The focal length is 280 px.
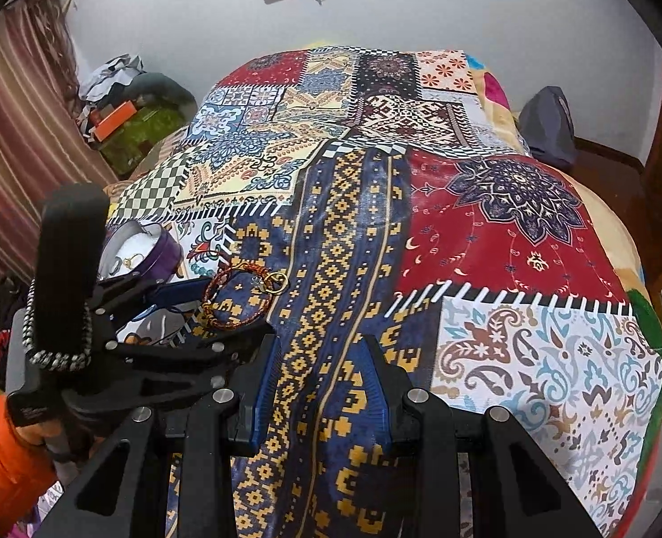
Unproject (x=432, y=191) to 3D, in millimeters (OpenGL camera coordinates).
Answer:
(77, 58, -193)

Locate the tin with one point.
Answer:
(168,253)

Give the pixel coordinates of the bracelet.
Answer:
[211,308]

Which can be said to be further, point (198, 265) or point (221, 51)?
point (221, 51)

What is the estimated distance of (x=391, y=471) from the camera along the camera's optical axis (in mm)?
81

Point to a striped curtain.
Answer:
[12,114]

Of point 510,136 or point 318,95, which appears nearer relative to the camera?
point 510,136

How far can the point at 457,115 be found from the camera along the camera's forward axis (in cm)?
42.4

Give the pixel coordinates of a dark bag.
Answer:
(548,119)

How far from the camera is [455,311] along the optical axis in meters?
0.113

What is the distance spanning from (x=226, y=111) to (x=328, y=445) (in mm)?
667

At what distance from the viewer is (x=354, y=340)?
0.141 meters

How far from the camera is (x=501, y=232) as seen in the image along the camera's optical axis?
13.4 centimetres

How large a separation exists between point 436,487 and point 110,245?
335mm

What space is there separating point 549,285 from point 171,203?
0.358 meters

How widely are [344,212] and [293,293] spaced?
73 mm

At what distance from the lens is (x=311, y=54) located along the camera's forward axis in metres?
0.575

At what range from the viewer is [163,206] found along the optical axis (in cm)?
29.5

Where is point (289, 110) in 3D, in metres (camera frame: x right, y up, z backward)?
(-0.081, 0.330, -0.503)

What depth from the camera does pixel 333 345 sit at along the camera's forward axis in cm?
15.0

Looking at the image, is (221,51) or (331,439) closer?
(331,439)
